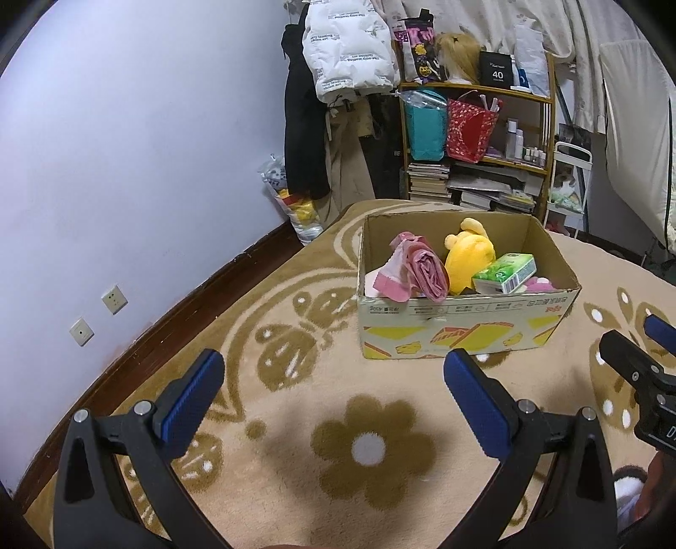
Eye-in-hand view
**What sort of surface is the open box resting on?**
It is resting on a tan and brown rug or blanket with a flower pattern.

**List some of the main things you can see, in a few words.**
Open box, pink cloth, yellow plush toy, green pack, shelf, hanging clothes, wall outlets

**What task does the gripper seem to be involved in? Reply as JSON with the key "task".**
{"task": "putting items into or taking them out of an open box"}

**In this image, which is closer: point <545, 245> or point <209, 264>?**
point <545, 245>

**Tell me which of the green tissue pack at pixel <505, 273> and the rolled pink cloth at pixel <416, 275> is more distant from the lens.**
the green tissue pack

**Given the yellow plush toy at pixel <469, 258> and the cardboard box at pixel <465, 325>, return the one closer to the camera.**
the cardboard box

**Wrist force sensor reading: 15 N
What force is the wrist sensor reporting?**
The wrist sensor is reporting a force of 15 N.

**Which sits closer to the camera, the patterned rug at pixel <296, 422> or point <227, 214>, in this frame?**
the patterned rug at pixel <296, 422>

